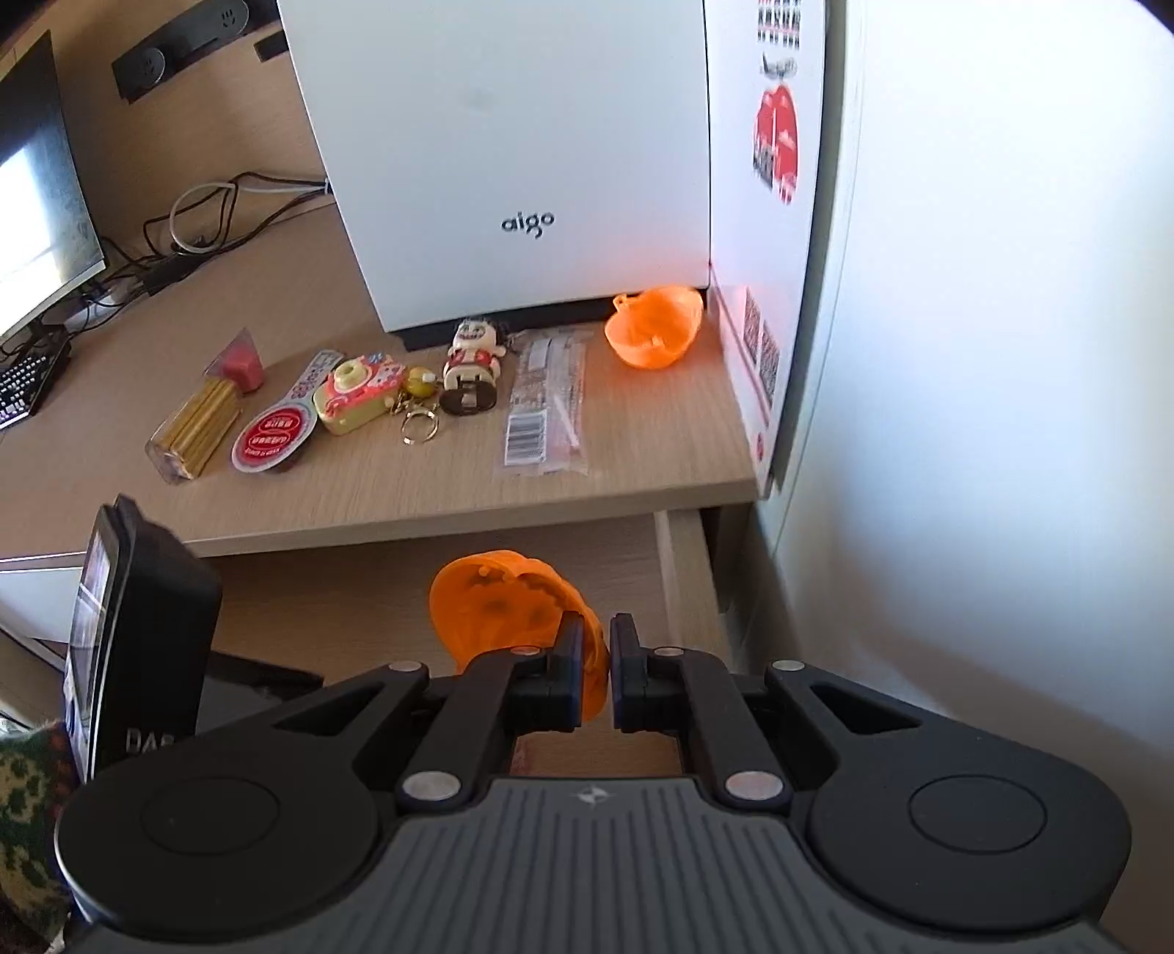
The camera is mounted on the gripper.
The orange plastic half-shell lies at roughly 307 mm from the camera.
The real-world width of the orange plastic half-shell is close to 59 mm.
